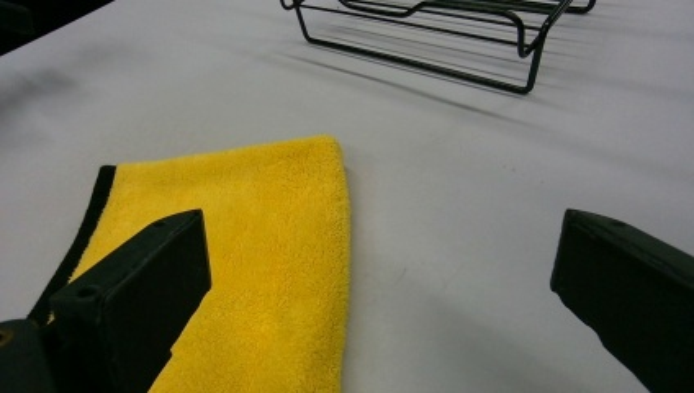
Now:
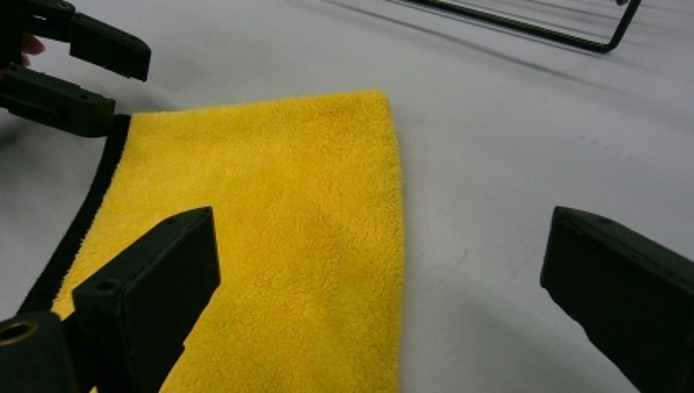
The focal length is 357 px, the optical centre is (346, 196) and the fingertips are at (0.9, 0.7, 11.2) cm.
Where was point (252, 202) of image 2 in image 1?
[220, 236]
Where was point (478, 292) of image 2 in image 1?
[414, 304]
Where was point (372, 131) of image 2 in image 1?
[323, 170]
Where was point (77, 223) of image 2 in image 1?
[66, 263]
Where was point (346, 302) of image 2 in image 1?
[295, 317]
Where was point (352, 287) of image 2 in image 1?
[301, 304]
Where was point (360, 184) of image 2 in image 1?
[312, 216]
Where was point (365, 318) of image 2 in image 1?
[310, 329]
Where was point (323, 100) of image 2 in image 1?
[282, 146]
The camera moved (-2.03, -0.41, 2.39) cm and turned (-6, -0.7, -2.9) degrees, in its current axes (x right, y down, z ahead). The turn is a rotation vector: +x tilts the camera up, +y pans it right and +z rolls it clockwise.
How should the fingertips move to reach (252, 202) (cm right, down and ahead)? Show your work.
Same point in image 1: (220, 236)
Lens distortion: small
With the camera's turn undone = (220, 236) rotated by (6, 0.7, 2.9) degrees = (225, 192)
Shift in x = 225 − 252 = -27 px
Pixels from centre = 225 − 346 = -121 px
Depth = (focal length × move right − pixels from centre × move ahead) / shift = (357 × (-2.03) − (-121) × 2.39) / (-27) = (-724.71 − (-289.19)) / (-27) = -435.52 / (-27) = 16.1 cm
Right of the camera = (x − centre x) × depth / focal length = (252 − 346) × 16.1 / 357 = -4.2 cm
Down from the camera = (y − centre y) × depth / focal length = (202 − 196) × 16.1 / 357 = 0.3 cm
From the fingertips = (right, down, depth) − fingertips = (-4.2, 0.3, 16.1) − (0.9, 0.7, 11.2) = (-5.1, -0.4, 4.9) cm
Between the fingers? no
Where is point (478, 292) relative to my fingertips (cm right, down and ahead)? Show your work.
Same point in image 1: (414, 304)
Lens distortion: small
With the camera's turn undone = (414, 304) rotated by (6, 0.7, 2.9) degrees = (412, 268)
Shift in x = 412 − 478 = -66 px
Pixels from centre = 412 − 346 = 66 px
Depth = (focal length × move right − pixels from centre × move ahead) / shift = (357 × (-2.03) − 66 × 2.39) / (-66) = (-724.71 − 157.74) / (-66) = -882.45 / (-66) = 13.4 cm
Right of the camera = (x − centre x) × depth / focal length = (478 − 346) × 13.4 / 357 = 5.0 cm
Down from the camera = (y − centre y) × depth / focal length = (292 − 196) × 13.4 / 357 = 3.6 cm
From the fingertips = (right, down, depth) − fingertips = (5.0, 3.6, 13.4) − (0.9, 0.7, 11.2) = (4.1, 2.9, 2.2) cm
Between the fingers? no
